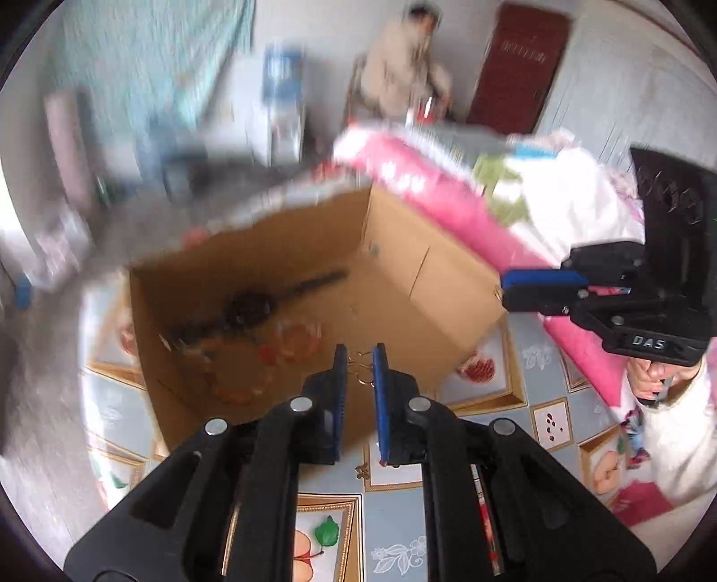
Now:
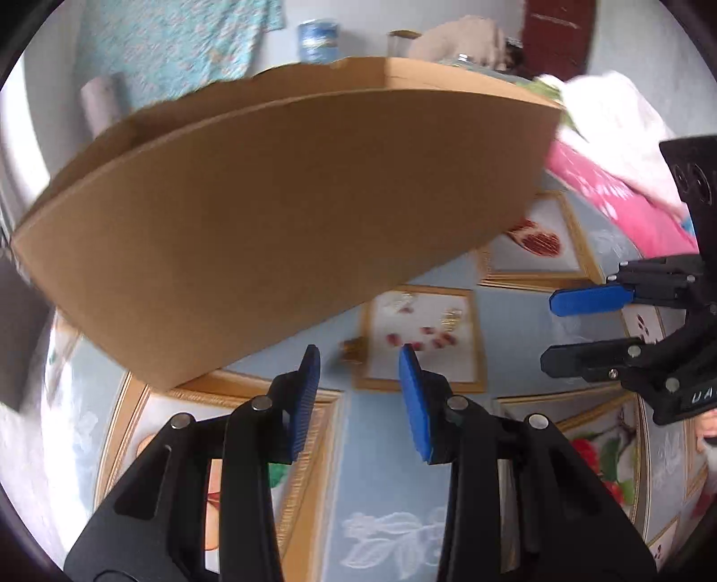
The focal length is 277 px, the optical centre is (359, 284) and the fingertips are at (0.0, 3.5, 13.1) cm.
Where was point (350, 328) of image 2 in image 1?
[357, 460]
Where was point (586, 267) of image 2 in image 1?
[511, 384]
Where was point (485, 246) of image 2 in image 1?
[438, 385]
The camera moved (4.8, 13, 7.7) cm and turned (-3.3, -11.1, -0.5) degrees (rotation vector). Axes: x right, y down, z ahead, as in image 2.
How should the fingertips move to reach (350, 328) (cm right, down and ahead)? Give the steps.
Match in image 1: (357, 460)
Lens distortion: too large to triangulate
Depth by eye ≈ 15.8 cm
Right of the camera = (x - centre x) × depth / focal length = (350 - 359) × 15.8 / 277 = -0.5 cm
Down from the camera = (y - centre y) × depth / focal length = (328 - 284) × 15.8 / 277 = 2.5 cm
From the fingertips = (right, down, depth) - fingertips = (-0.5, 2.5, 15.8) - (0.0, 3.5, 13.1) = (-0.5, -1.0, 2.7) cm
Is that point where the fingertips would close? no
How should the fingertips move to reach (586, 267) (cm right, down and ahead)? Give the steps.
Match in image 1: (511, 384)
Lens distortion: too large to triangulate
Depth by eye ≈ 18.3 cm
Right of the camera ≈ 20.0 cm
Down from the camera ≈ -1.5 cm
From the fingertips = (right, down, depth) - fingertips = (20.0, -1.5, 18.3) - (0.0, 3.5, 13.1) = (20.0, -5.0, 5.2) cm
Is that point where the fingertips would close? no
